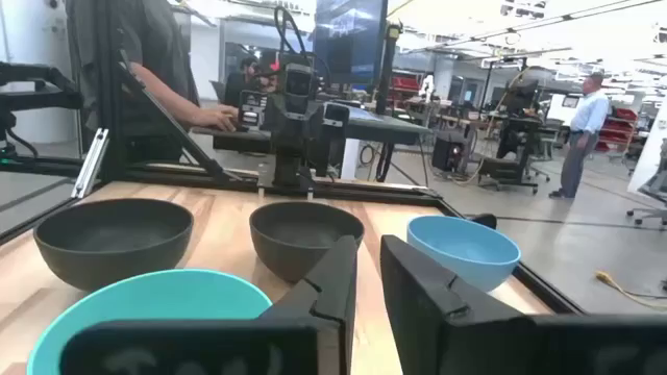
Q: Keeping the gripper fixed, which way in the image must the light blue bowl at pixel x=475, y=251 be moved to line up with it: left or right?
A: left
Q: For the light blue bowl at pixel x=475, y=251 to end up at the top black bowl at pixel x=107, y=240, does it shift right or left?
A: left
